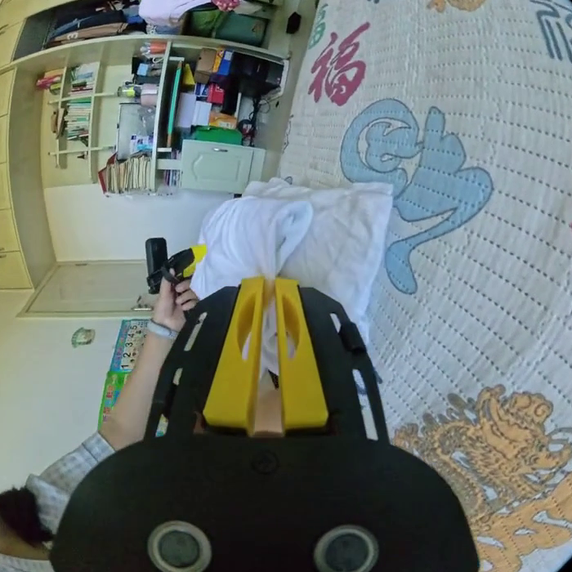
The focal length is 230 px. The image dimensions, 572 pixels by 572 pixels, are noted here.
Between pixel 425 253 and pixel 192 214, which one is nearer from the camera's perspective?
pixel 425 253

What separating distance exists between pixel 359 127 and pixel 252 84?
2.116m

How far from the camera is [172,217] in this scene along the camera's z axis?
2.362 metres

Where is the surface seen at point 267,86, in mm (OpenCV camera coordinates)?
(-123, -1724, 1543)

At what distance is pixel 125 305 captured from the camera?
1.815 m

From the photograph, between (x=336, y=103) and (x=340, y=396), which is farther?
(x=336, y=103)

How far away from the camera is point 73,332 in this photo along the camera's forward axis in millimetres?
1344

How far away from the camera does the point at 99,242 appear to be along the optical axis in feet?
6.903

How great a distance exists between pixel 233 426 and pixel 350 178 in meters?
0.241

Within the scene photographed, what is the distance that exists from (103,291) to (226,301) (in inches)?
100.47

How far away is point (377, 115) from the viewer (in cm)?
18.0

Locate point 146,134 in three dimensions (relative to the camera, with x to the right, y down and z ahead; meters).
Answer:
(-1.229, -1.376, 1.562)

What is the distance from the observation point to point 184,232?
8.283ft

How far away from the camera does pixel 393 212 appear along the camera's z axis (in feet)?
0.585

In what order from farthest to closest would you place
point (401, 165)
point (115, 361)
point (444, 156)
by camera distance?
1. point (115, 361)
2. point (401, 165)
3. point (444, 156)

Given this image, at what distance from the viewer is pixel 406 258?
0.556 ft

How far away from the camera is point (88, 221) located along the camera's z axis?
6.293ft

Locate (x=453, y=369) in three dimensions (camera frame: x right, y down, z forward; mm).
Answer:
(117, 57, 130)

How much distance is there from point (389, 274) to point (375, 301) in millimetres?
29

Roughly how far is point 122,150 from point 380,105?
2.532 metres

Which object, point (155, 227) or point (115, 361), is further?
point (155, 227)

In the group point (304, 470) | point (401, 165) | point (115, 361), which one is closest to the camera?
point (304, 470)

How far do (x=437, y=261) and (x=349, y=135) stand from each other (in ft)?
0.556
